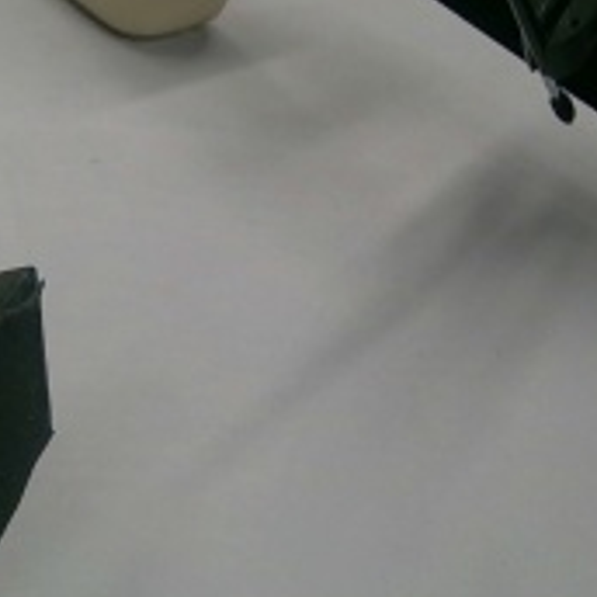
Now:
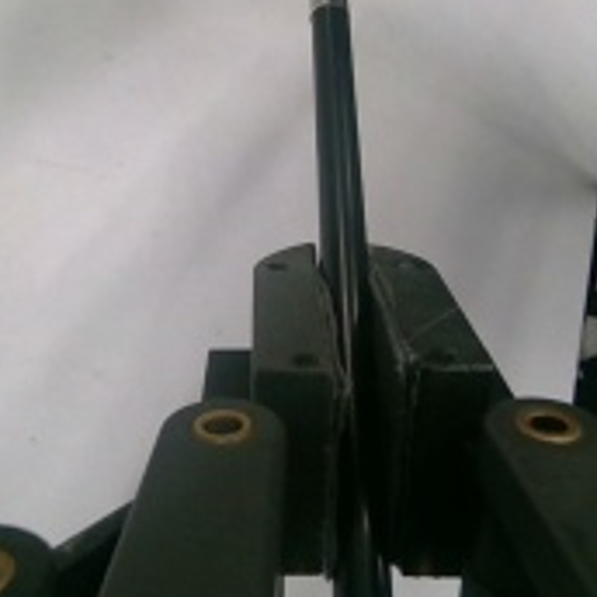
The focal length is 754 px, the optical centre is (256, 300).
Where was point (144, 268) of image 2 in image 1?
[368, 315]
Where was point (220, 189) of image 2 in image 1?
[411, 281]
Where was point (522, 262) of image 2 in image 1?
out of view
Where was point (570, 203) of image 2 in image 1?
out of view
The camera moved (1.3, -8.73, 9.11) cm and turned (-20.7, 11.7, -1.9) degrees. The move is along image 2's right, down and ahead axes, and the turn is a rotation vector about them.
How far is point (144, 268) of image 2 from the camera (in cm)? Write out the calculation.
Match in image 1: (368, 315)
Lens distortion: small
Without the rotation = (368, 315) rotated by (20.7, -11.7, 1.9) degrees = (218, 34)
Disparity in y = 34 − 268 = -234 px
Pixels from centre = 34 − 300 = -266 px
Depth = (focal length × move down − pixels from centre × move ahead) / disparity = (754 × (-8.73) − (-266) × 9.11) / (-234) = (-6582.42 − (-2423.26)) / (-234) = -4159.16 / (-234) = 17.8 cm
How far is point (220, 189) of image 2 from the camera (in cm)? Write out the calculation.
Match in image 1: (411, 281)
Lens distortion: small
Without the rotation = (411, 281) rotated by (20.7, -11.7, 1.9) degrees = (264, -1)
Disparity in y = -1 − 189 = -190 px
Pixels from centre = -1 − 300 = -301 px
Depth = (focal length × move down − pixels from centre × move ahead) / disparity = (754 × (-8.73) − (-301) × 9.11) / (-190) = (-6582.42 − (-2742.11)) / (-190) = -3840.31 / (-190) = 20.2 cm
